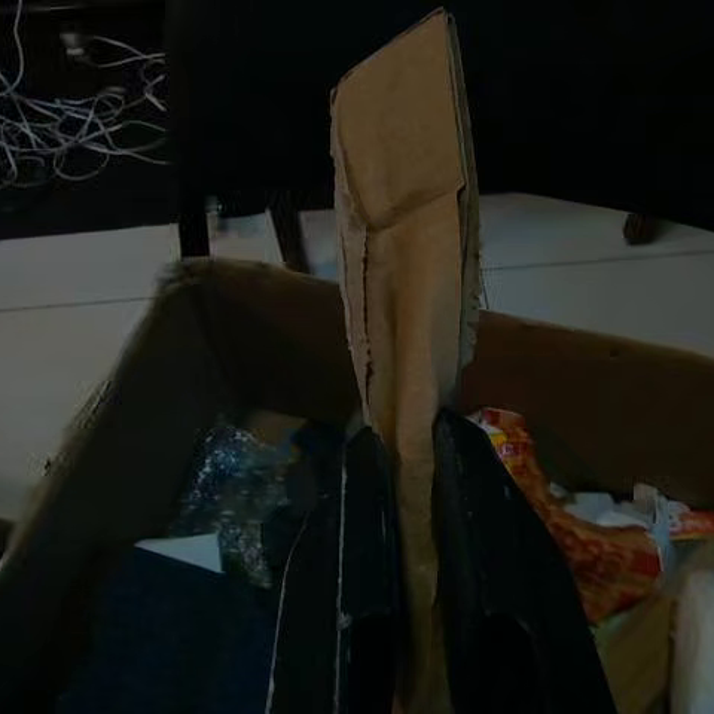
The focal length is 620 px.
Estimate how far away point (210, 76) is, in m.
0.391
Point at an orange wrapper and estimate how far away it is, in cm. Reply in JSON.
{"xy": [563, 521], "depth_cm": 33.0}
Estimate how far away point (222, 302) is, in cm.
39.7
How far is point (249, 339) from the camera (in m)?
0.417
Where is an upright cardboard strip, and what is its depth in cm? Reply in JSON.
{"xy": [406, 223], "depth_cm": 12.4}
